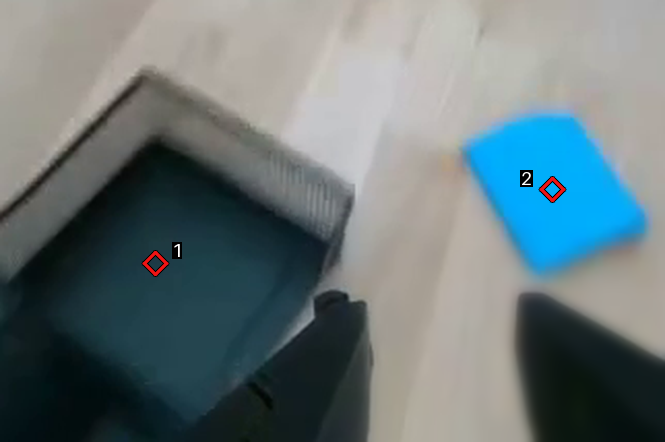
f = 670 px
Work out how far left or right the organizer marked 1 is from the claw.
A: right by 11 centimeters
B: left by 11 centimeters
B
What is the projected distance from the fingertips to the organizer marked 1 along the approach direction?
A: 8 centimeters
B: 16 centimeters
B
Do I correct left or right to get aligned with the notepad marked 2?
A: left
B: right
B
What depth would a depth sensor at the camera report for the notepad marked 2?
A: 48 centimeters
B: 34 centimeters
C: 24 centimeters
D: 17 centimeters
B
